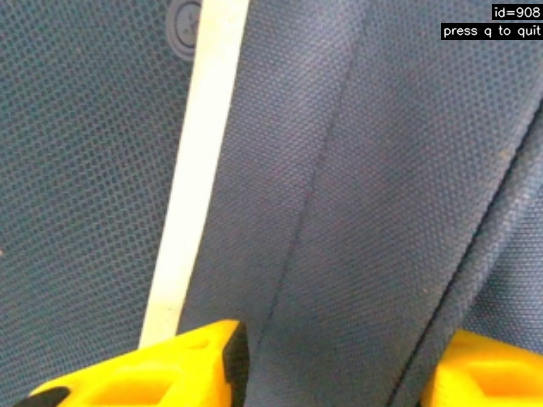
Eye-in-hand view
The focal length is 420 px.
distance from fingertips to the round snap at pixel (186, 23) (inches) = 3
